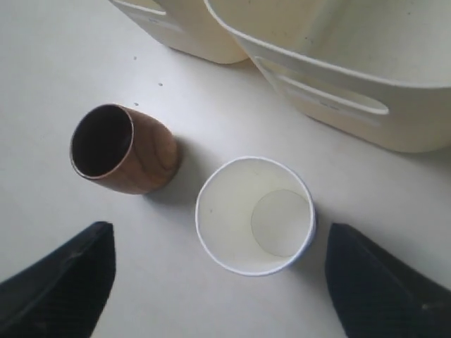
If someone pokes the left side of the paper cup at [256, 217] from the camera's perspective, does it slide closer or farther with respect to the wooden cup at [106, 160]?
Answer:
Farther.
Looking from the camera, where would a wedge on the wooden cup at [106, 160] stop it from drifting sideways into the paper cup at [256, 217], right or left?
Answer:
Right.
In standard image coordinates, where y grows downward, which of the paper cup at [256, 217] or the wooden cup at [106, 160] has the smaller y value?
Answer:
The wooden cup.
